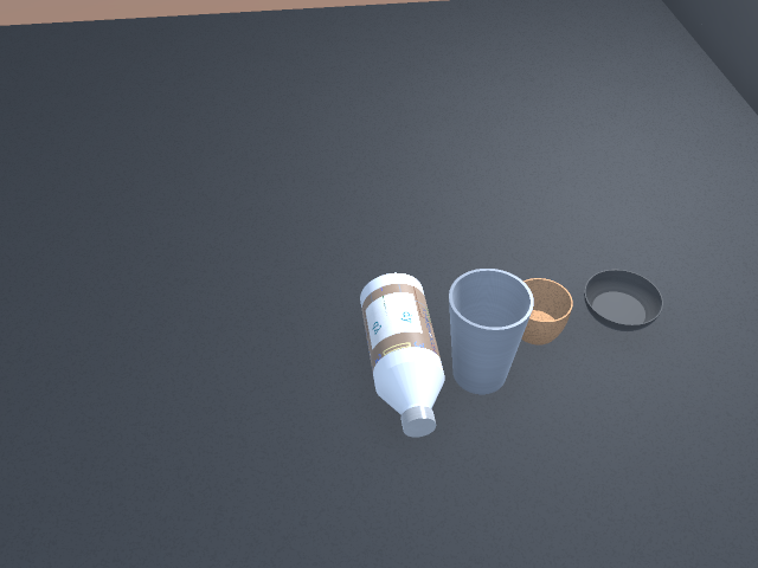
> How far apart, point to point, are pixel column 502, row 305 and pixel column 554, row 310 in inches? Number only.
4.1
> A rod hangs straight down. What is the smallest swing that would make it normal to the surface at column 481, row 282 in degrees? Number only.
84
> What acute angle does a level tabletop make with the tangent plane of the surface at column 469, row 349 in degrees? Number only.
84
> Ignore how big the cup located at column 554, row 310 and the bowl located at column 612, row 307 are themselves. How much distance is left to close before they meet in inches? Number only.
0.9
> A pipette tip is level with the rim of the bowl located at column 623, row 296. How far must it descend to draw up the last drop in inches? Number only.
0.9
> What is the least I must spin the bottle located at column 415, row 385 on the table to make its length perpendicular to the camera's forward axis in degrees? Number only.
82
